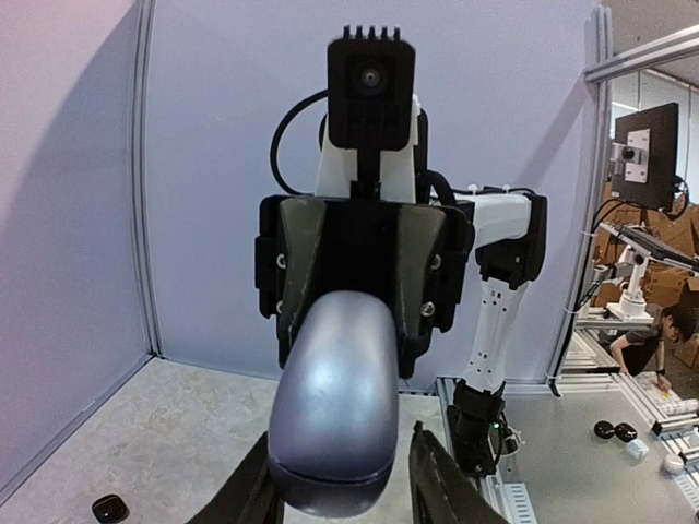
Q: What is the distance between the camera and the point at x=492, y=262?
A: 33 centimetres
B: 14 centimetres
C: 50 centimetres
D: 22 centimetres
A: C
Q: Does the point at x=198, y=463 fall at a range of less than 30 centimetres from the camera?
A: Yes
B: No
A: B
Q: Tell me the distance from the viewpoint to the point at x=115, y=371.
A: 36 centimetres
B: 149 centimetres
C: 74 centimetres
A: C
